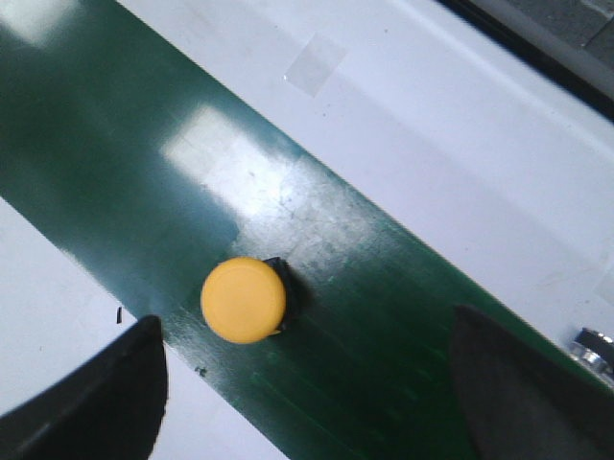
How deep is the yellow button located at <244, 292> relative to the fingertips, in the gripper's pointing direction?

The yellow button located at <244, 292>: 6.4 centimeters.

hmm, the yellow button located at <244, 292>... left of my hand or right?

Left!

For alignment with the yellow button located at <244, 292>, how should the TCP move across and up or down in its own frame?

Go 2.6 centimeters to the left and 2.0 centimeters down.

